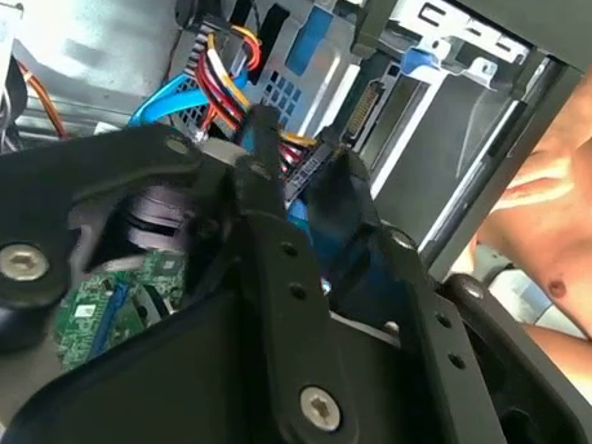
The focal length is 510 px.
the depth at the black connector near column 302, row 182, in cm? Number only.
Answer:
15.0
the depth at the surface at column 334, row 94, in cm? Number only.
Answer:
19.3
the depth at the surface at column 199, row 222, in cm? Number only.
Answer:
11.1
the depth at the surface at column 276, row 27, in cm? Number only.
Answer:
22.4
